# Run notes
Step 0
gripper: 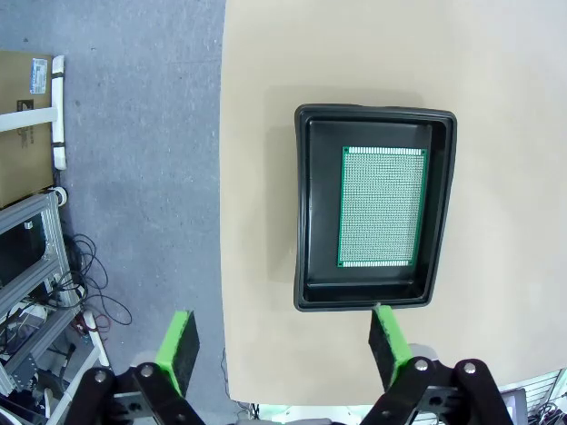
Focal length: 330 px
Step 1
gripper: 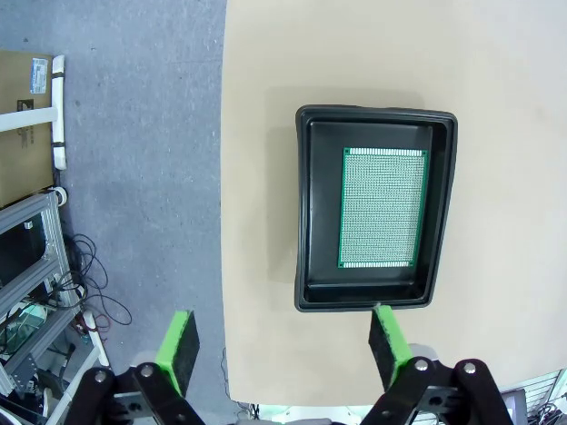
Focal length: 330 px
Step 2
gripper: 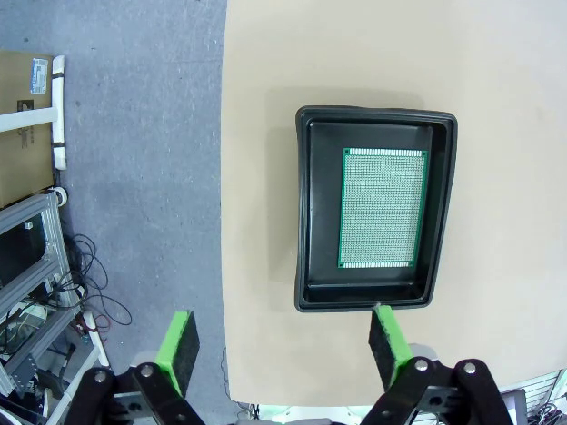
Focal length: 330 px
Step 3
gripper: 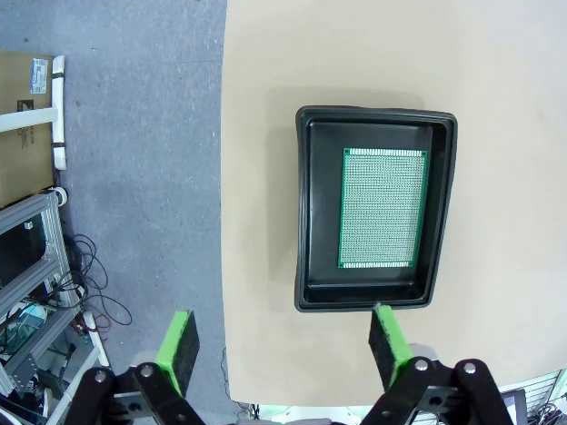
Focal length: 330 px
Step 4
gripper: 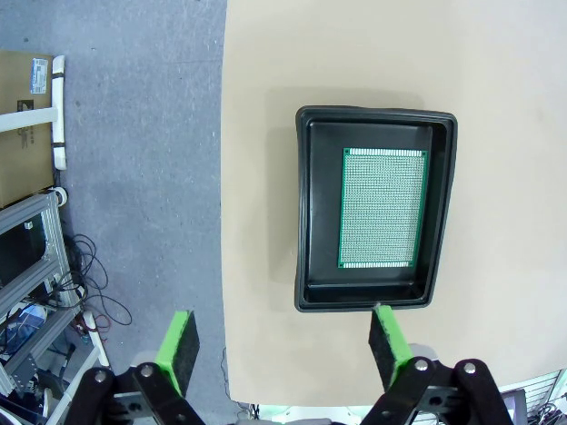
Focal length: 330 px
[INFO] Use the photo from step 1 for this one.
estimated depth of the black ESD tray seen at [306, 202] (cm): 27.5
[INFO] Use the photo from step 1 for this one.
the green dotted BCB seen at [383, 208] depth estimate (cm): 30.3
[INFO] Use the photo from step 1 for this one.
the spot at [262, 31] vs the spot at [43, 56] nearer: spot at [262, 31]
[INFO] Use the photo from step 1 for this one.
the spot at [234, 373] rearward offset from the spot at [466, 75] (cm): 12.4
